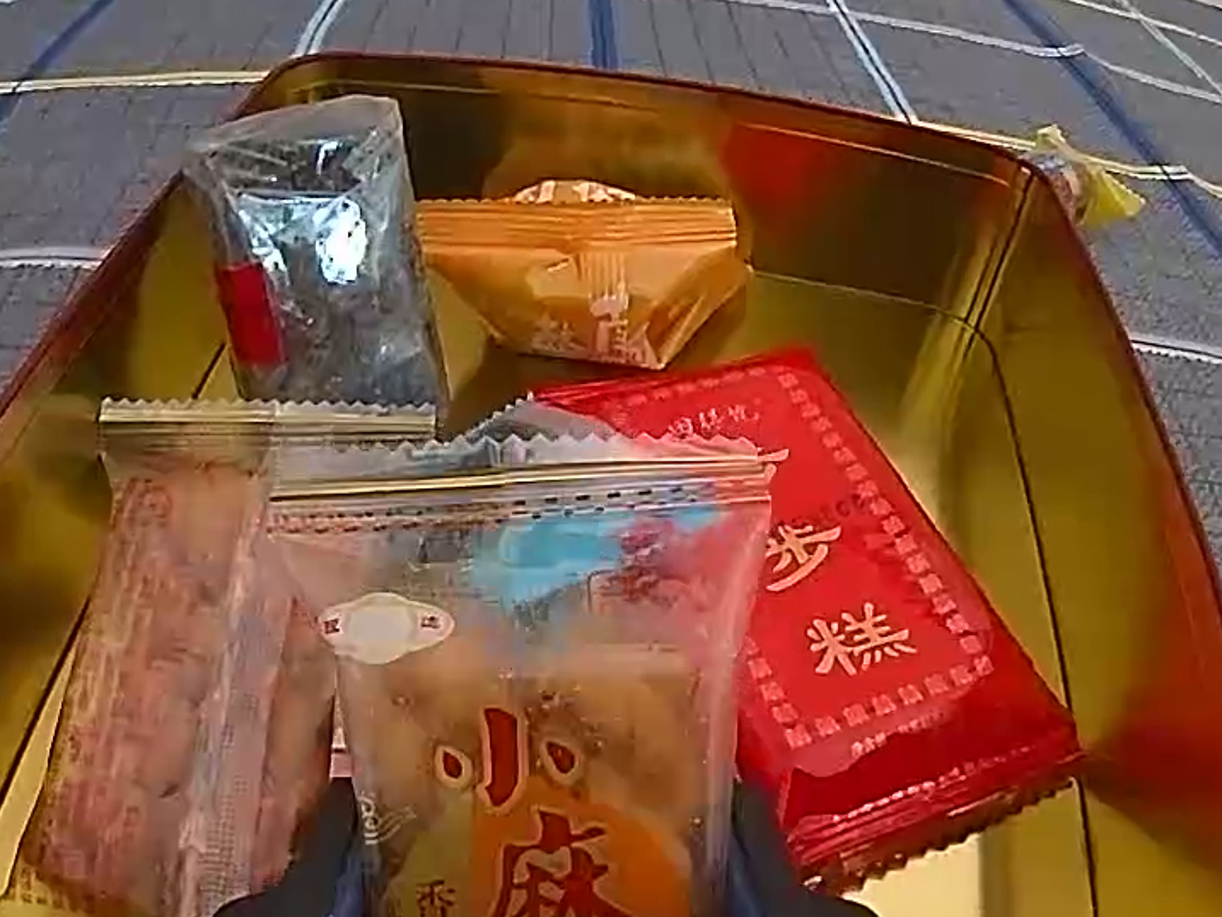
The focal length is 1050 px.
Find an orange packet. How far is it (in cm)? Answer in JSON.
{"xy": [586, 274], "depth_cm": 20.2}
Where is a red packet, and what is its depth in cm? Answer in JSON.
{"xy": [898, 721], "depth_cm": 15.5}
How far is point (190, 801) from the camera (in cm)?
13.3
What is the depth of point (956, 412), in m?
0.226
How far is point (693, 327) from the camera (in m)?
0.222
